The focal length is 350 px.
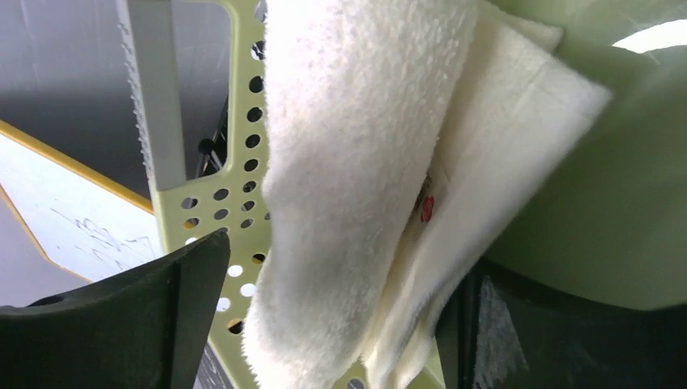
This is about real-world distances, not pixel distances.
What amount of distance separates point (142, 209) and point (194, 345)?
12.5 cm

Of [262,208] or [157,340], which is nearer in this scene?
[157,340]

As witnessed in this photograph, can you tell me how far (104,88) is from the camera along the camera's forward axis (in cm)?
20.8

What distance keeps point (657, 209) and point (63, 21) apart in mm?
244

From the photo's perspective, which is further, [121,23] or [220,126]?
[220,126]

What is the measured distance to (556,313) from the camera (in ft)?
0.196

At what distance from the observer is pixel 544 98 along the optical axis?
88mm

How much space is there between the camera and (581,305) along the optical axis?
6.7 cm

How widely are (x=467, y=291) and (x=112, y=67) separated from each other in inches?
8.65

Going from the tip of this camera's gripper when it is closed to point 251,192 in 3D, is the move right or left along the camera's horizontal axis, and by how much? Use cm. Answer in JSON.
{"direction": "left", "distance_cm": 4.2}

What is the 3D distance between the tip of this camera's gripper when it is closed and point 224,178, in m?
0.062

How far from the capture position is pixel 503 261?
0.418 ft

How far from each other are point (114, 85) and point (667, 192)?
0.259m

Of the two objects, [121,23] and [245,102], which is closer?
[121,23]

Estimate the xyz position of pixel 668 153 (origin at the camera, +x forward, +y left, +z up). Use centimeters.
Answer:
(8.4, -7.9, 1.1)

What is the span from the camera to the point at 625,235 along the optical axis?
9.7 centimetres

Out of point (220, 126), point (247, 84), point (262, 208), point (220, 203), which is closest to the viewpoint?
point (247, 84)

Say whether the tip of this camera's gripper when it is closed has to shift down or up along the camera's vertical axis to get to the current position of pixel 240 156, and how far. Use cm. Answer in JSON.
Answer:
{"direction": "up", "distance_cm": 3.7}

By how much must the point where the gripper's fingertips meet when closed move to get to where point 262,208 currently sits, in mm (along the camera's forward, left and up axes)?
(53, 39, 11)

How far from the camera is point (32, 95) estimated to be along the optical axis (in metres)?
0.191

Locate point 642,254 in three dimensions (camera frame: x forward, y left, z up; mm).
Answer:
(95, -82, -15)

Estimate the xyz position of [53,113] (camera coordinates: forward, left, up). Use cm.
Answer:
(20.5, 17.2, 5.0)

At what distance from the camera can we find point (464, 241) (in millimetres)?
106

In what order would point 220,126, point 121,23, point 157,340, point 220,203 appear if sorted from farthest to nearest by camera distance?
point 220,126 > point 220,203 > point 121,23 > point 157,340

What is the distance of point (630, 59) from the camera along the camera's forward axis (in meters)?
0.083

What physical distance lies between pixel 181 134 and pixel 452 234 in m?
0.113
